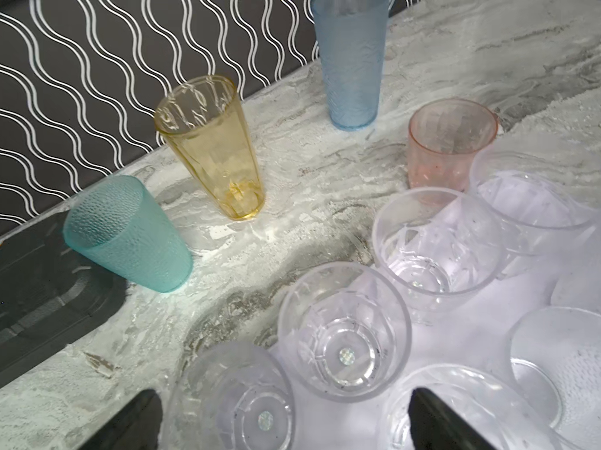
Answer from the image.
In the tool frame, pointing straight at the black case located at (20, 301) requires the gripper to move down.
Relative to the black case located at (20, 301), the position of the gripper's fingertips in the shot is lower.
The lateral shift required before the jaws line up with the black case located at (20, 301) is 26.7 centimetres left.
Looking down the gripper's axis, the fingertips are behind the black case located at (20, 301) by 17.2 centimetres.
